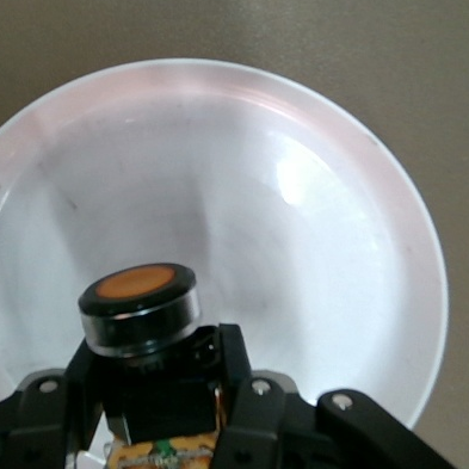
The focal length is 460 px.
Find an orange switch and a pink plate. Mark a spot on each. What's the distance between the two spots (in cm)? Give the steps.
Orange switch: pixel (139, 308), depth ≈ 12.3 cm
Pink plate: pixel (291, 207), depth ≈ 16.9 cm
Difference in the image plane ≈ 5.6 cm
Depth difference = 16.9 - 12.3 = 4.6 cm
Distance = sqrt(difference in the image plane^2 + depth difference^2) = sqrt(5.6^2 + 4.6^2) = 7.2 cm
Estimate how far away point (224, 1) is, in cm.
16.1
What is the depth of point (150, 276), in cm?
14.1
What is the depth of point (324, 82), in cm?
16.5
